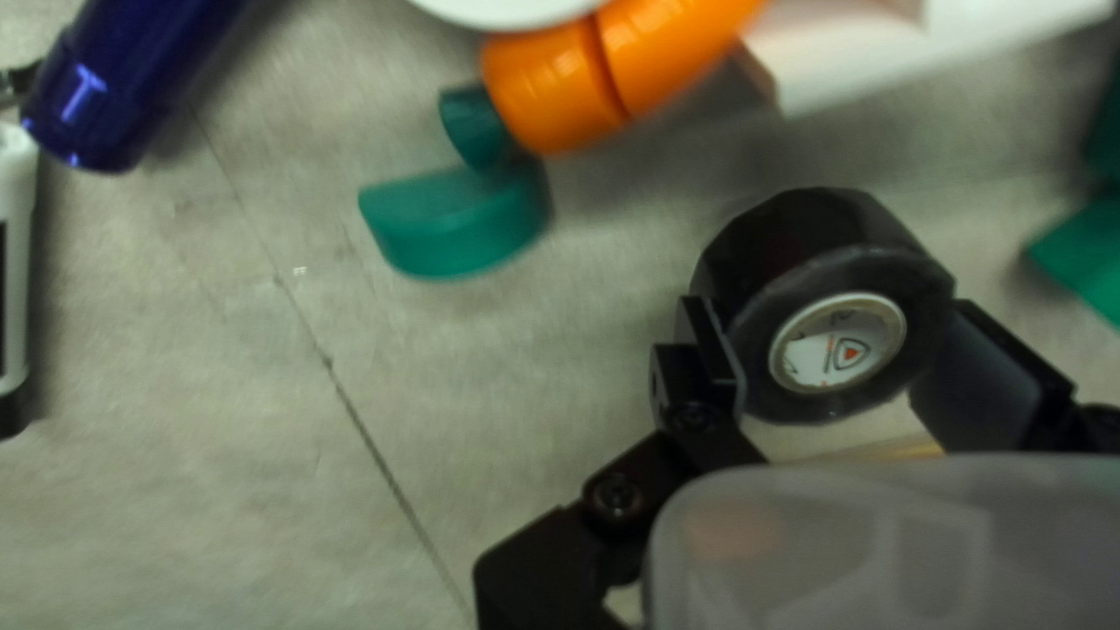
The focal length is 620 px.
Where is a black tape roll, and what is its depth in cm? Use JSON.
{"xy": [770, 251], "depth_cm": 13.6}
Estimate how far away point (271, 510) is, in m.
0.281
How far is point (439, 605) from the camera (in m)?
0.361
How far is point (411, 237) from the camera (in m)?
0.159
